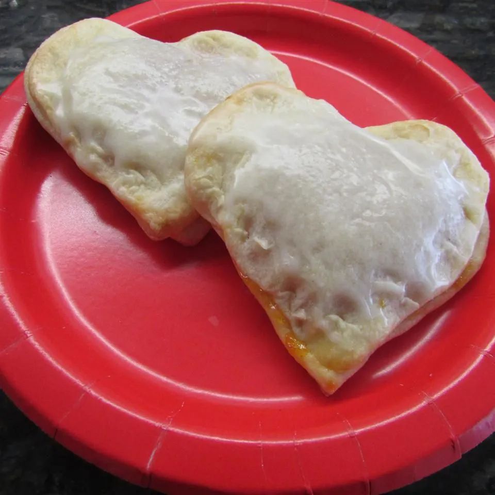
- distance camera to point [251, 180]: 23.2 cm
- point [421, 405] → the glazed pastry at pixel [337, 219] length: 6.3 cm
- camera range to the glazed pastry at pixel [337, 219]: 22.7 cm
